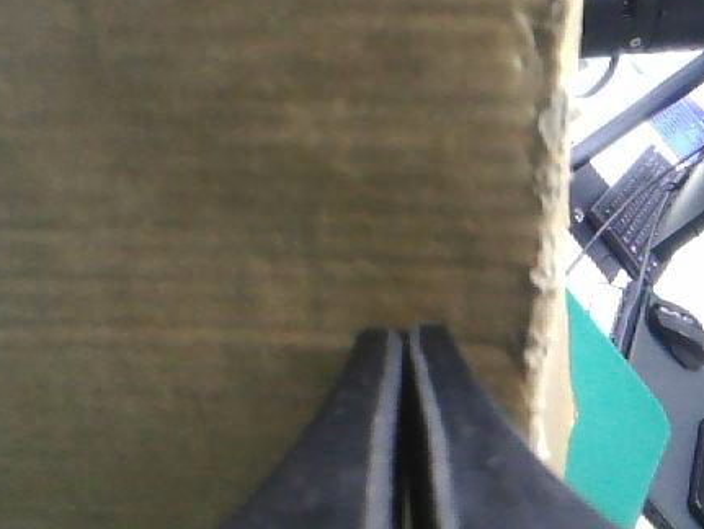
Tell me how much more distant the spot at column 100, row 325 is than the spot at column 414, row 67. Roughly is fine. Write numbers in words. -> twenty-one millimetres
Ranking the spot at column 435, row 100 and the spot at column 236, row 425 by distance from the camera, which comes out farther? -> the spot at column 236, row 425
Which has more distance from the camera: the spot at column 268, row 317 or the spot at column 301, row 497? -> the spot at column 268, row 317
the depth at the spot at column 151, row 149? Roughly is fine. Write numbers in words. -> one hundred eleven millimetres
